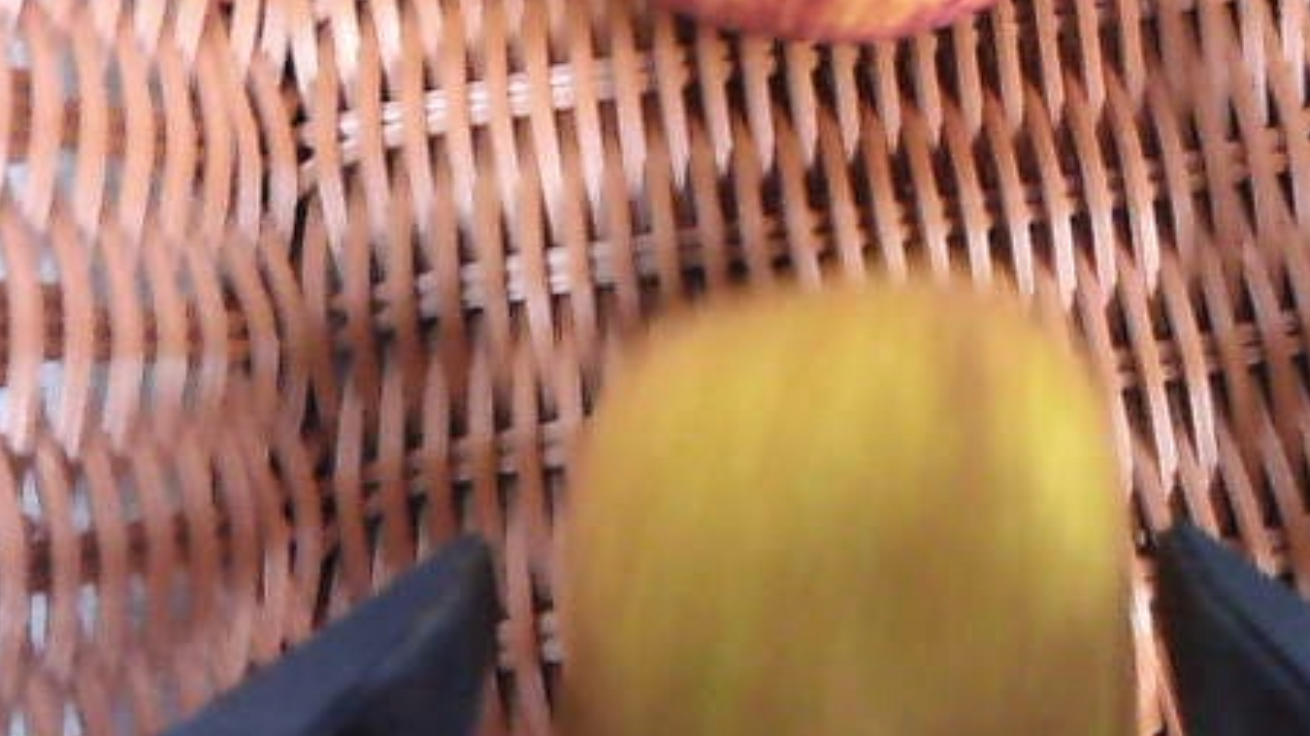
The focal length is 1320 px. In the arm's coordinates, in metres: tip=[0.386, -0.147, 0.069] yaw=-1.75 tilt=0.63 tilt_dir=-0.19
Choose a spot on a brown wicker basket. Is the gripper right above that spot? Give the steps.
Brown wicker basket: pixel (301, 161)
Spot straight below the gripper: (842, 566)
Error right in the image ≈ -0.065 m
Error up in the image ≈ 0.050 m
Image right, in the arm's axes = (cos(yaw), sin(yaw)) = (cos(-1.75), sin(-1.75)) = (-0.178, -0.984)
Image up, in the arm's axes = (-sin(yaw), cos(yaw)) = (0.984, -0.178)
Move = error right * image right + error up * image up = -0.065 * (-0.178, -0.984) + 0.050 * (0.984, -0.178) = (0.061, 0.055) m
Goal = tip + move = (0.386, -0.147) + (0.061, 0.055) = (0.447, -0.092) m
Length of the move = sqrt(0.061^2 + 0.055^2) = 0.082 m
Lined up (within 0.02 m)? 0.082 >= 0.02, so no
